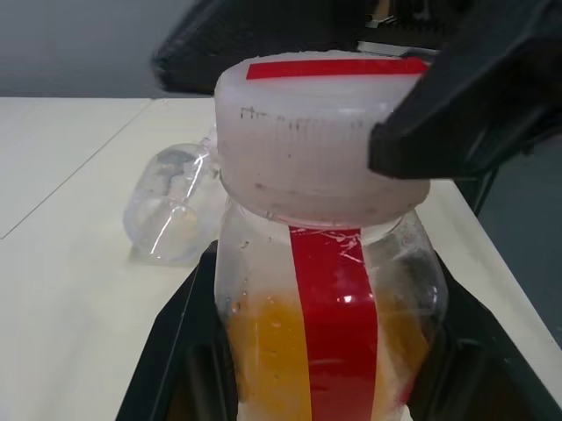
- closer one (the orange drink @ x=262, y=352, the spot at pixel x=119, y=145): the orange drink @ x=262, y=352
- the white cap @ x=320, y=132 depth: 0.05 m
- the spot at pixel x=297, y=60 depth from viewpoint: 0.06 m
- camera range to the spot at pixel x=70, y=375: 0.16 m
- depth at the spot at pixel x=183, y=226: 0.25 m
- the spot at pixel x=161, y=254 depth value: 0.23 m
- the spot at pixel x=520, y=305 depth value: 0.21 m
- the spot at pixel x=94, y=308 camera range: 0.20 m
